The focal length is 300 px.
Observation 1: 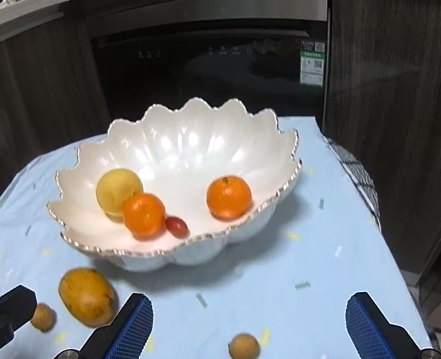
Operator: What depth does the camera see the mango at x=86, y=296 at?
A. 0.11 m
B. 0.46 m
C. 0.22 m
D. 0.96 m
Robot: C. 0.22 m
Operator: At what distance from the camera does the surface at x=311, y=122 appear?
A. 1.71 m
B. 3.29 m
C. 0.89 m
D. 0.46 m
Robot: D. 0.46 m
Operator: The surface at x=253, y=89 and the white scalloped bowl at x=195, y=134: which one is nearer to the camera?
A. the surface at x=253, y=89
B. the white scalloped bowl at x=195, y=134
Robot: B. the white scalloped bowl at x=195, y=134
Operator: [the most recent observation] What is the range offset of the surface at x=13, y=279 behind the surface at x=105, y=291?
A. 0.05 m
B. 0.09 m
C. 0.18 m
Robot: A. 0.05 m
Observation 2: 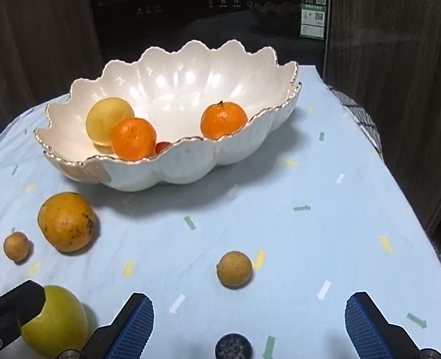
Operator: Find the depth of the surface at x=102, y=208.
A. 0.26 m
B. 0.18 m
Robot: A. 0.26 m
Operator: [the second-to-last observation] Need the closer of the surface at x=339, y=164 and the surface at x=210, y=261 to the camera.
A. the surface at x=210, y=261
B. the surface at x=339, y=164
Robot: A. the surface at x=210, y=261
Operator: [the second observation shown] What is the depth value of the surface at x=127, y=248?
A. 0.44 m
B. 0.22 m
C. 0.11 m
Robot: B. 0.22 m
